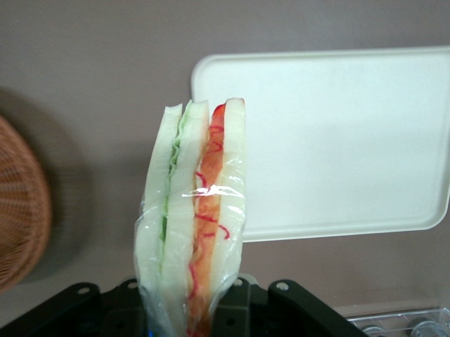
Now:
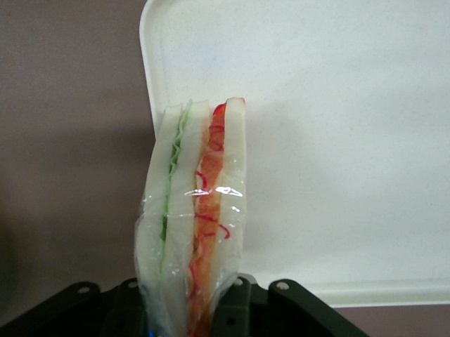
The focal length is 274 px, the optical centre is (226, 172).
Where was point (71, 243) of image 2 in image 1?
[134, 202]
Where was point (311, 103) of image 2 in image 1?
[281, 120]
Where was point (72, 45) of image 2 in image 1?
[153, 84]
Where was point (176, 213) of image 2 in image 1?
moved
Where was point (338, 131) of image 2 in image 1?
[295, 136]
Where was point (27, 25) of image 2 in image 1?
[129, 73]
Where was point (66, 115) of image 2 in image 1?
[143, 122]
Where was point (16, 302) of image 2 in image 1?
[90, 244]
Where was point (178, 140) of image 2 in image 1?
moved
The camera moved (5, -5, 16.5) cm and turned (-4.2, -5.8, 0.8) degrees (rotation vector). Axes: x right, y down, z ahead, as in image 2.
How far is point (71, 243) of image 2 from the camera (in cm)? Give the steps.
Match in image 1: (134, 202)
Lens distortion: small
With the camera's turn undone = (134, 202) rotated by (4.2, 5.8, -0.8) degrees = (165, 182)
Shift in x = 165 - 71 = 94 px
Pixels from centre = 165 - 226 = -61 px
Depth = (focal length * move right - pixels from centre * move ahead) / shift = (274 * 5 - (-61) * 16.5) / 94 = (1370 - (-1006.5)) / 94 = 2376.5 / 94 = 25.3 cm
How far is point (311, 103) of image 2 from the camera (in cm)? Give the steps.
Match in image 1: (281, 120)
Lens distortion: small
With the camera's turn undone = (281, 120) rotated by (4.2, 5.8, -0.8) degrees = (311, 96)
Shift in y = 96 - 103 = -7 px, too small to triangulate
Estimated depth ~ 20.4 cm
